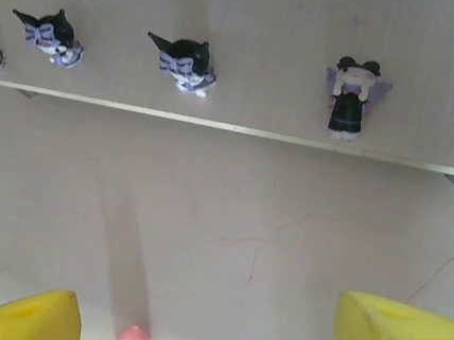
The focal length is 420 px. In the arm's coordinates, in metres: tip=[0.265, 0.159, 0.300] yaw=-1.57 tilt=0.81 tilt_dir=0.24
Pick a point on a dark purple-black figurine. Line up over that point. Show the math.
Dark purple-black figurine: pixel (355, 86)
Going straight down, the gripper lands at: (285, 304)
Gap right in the picture ≈ 0.063 m
Gap up in the picture ≈ 0.148 m
Picture right, in the arm's axes = (cos(yaw), sin(yaw)) = (cos(-1.57), sin(-1.57)) = (0.001, -1.000)
Picture up, in the arm's axes = (-sin(yaw), cos(yaw)) = (1.000, 0.001)
Move = gap right × picture right + gap up × picture up = 0.063 × (0.001, -1.000) + 0.148 × (1.000, 0.001) = (0.148, -0.063) m
Goal = tip + move = (0.265, 0.159) + (0.148, -0.063) = (0.413, 0.096) m
Length of the move = √(0.148² + (-0.063)²) = 0.161 m
Already lined up (within 0.02 m)? 0.161 ≥ 0.02, so no
